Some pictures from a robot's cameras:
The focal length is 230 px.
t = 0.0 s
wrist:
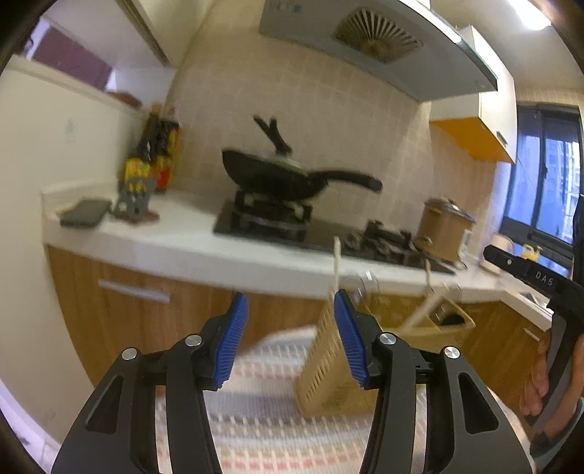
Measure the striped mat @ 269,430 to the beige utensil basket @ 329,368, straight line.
102 mm
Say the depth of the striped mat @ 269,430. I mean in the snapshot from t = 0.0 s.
173 mm
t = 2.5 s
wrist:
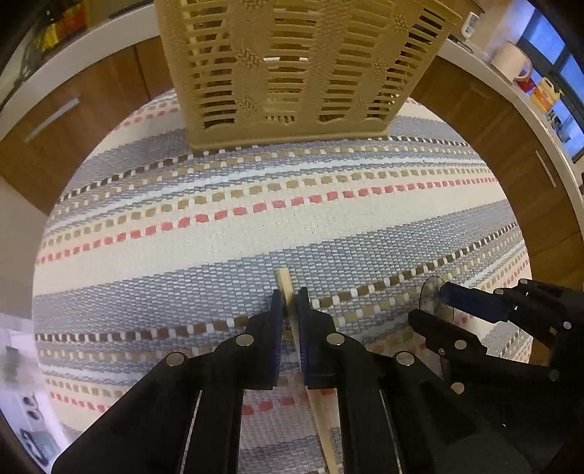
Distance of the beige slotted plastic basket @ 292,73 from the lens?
107 mm
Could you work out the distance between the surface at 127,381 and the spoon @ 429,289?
225 mm
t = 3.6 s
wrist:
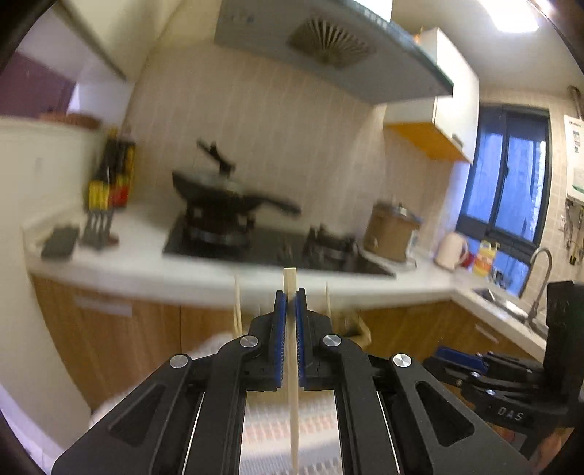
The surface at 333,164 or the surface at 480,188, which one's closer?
the surface at 333,164
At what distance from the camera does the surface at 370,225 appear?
1003 mm
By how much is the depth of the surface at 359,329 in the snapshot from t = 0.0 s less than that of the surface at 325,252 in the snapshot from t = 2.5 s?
61 mm
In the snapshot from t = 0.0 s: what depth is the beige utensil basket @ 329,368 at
172 mm
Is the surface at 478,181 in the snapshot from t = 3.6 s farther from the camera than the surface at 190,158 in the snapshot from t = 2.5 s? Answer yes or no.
yes
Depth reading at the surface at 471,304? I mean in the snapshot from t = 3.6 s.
709 mm
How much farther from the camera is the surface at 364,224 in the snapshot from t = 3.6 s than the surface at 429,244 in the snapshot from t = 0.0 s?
425 mm
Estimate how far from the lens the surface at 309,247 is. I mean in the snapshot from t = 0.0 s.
456 mm
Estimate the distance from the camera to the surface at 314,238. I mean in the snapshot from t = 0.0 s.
539 mm
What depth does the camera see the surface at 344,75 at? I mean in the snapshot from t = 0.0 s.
778 mm
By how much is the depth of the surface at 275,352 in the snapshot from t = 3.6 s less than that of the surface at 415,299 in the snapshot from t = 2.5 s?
65 mm
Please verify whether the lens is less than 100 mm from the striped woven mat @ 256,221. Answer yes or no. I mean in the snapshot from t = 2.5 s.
no
